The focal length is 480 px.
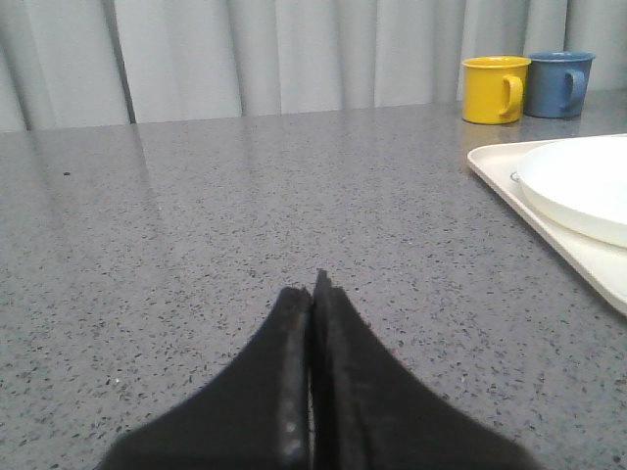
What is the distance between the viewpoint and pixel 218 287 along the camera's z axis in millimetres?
288

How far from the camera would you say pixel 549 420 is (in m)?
0.187

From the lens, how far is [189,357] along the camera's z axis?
23.3cm

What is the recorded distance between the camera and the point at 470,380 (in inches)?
8.21

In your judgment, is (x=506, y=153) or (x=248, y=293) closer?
(x=248, y=293)

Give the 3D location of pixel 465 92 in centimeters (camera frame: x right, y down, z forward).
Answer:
(18.6, -14.9, 59.4)

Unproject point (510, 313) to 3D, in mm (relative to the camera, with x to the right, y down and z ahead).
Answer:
(101, 52, 249)

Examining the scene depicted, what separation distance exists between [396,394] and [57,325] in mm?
246

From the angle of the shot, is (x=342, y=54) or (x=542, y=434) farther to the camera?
(x=342, y=54)

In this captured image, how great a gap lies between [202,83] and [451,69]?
361mm

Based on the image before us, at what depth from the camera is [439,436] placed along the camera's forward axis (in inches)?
2.42

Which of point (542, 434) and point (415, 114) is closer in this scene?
point (542, 434)

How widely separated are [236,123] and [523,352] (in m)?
0.526

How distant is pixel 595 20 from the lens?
670 millimetres

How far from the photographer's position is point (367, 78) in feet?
2.307

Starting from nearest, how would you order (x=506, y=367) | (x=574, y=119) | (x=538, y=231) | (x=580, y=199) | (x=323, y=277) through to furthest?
1. (x=323, y=277)
2. (x=506, y=367)
3. (x=538, y=231)
4. (x=580, y=199)
5. (x=574, y=119)

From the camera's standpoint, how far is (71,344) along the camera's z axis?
0.248 metres

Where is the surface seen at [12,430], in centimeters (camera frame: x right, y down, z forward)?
(-12.4, 9.0, 19.9)

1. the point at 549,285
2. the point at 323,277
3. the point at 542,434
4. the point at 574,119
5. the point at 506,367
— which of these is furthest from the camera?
the point at 574,119

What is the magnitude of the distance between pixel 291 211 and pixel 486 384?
21.4cm

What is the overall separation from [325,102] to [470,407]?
0.565 meters

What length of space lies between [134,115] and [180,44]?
124 mm

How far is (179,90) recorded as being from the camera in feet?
2.238
